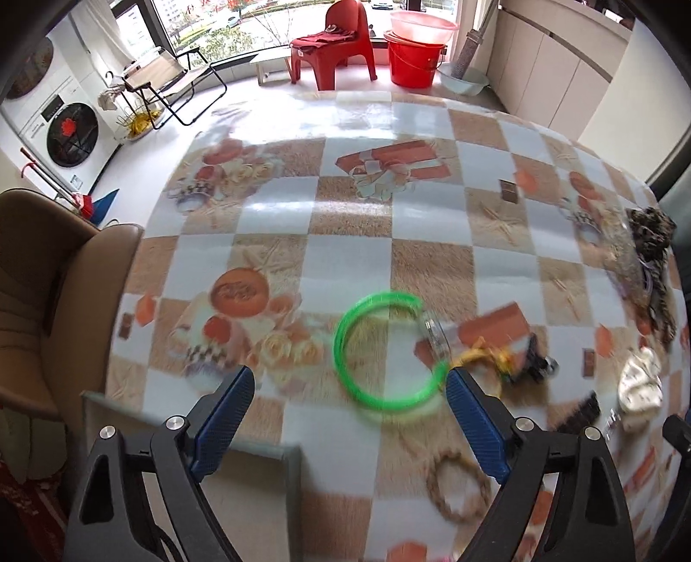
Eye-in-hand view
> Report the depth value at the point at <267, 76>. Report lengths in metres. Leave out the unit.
1.282
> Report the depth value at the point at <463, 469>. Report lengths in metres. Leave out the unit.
0.143
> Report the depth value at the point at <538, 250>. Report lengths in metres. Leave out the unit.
0.192
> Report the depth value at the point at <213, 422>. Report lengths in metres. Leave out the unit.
0.072
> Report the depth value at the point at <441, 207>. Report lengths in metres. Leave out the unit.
0.208
